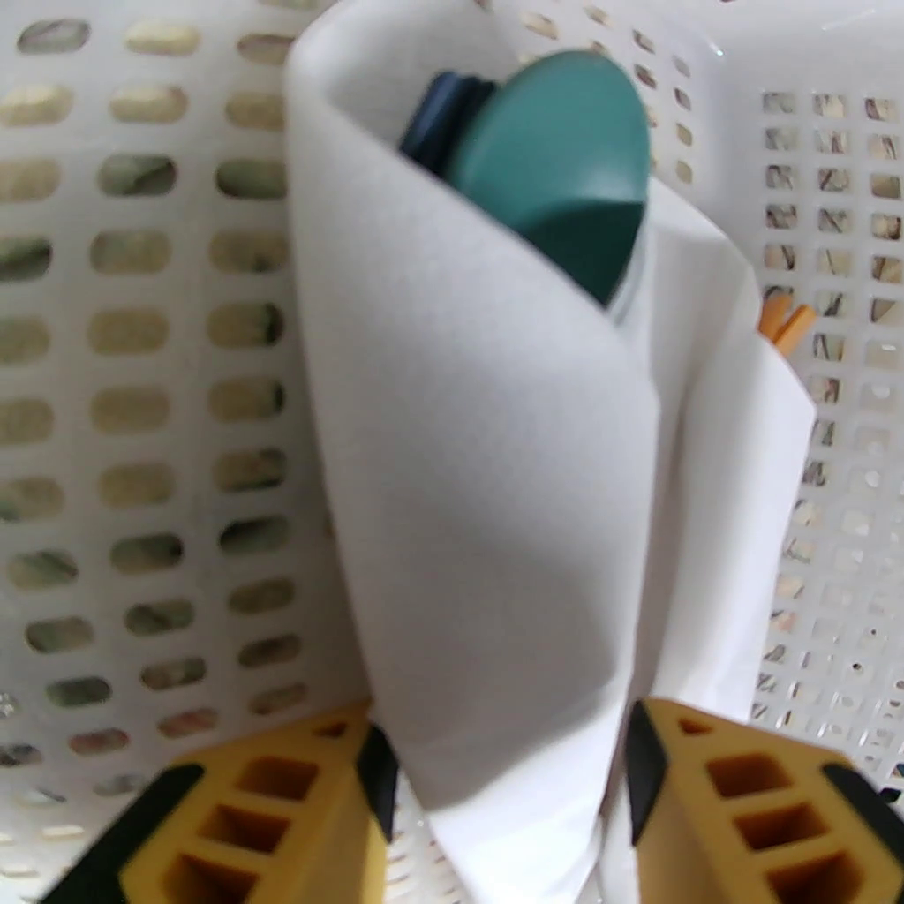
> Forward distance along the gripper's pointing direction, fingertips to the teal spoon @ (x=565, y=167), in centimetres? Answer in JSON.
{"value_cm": 0.6}
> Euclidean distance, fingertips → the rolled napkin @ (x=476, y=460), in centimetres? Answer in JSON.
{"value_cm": 5.4}
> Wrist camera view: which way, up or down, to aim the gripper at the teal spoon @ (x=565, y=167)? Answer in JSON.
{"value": "up"}
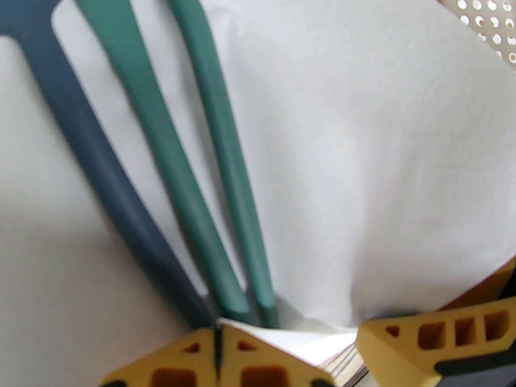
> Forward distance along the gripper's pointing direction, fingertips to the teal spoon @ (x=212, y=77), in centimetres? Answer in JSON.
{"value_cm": 1.8}
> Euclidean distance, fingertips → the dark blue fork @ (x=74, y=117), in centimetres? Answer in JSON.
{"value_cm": 6.8}
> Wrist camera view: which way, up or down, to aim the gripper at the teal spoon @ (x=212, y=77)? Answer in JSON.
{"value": "up"}
